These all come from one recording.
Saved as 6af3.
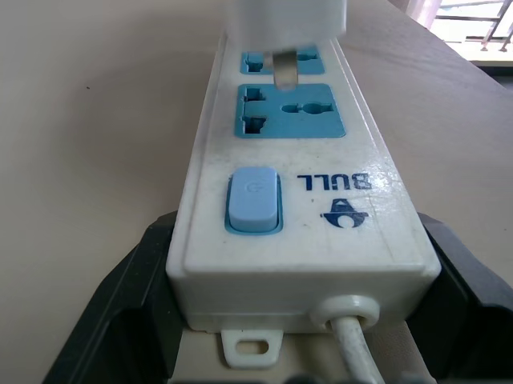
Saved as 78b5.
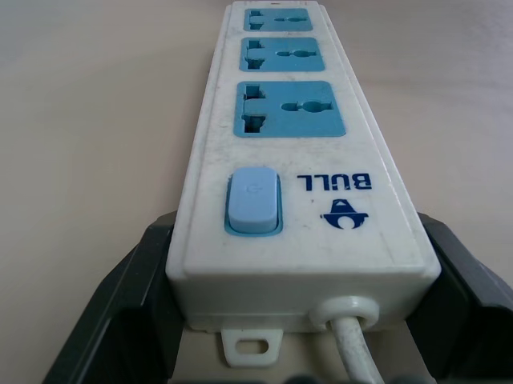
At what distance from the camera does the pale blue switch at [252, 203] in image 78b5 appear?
About 7.1cm.
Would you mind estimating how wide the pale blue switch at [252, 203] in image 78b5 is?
About 1.1cm.
